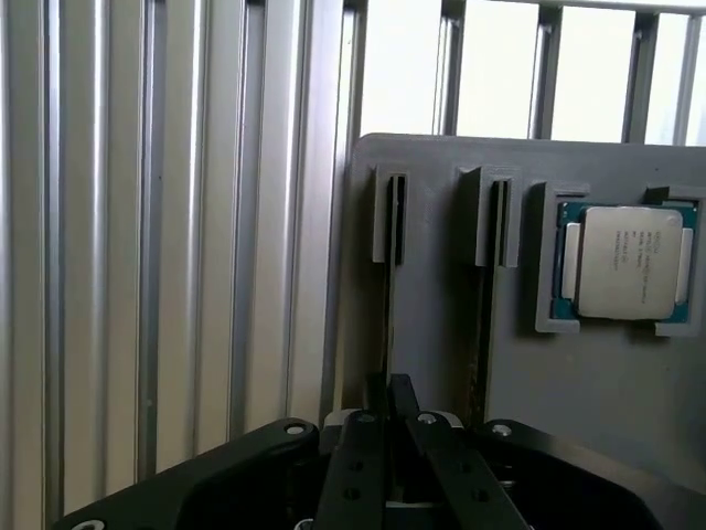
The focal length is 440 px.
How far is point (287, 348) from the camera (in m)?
0.187
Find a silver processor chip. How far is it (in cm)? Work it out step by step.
Pixel: (631, 245)
Edge pixels: (624, 319), (634, 206)
Apparent size = √((634 − 624)² + (319 − 206)²) = 113 px
Actual size ≈ 4.3 cm
Depth = focal length × actual size / apparent size = 440 × 4.3 / 113 = 16.7 cm
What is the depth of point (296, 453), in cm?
9.8
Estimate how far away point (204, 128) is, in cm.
18.0
